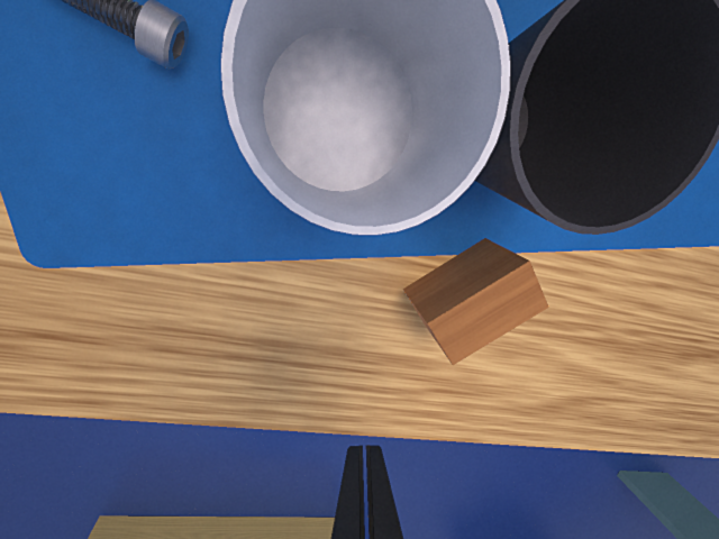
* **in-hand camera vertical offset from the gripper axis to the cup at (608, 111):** Up by 0.096 metres.
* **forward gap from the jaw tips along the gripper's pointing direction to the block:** 0.099 metres.
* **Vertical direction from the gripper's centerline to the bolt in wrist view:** Up.
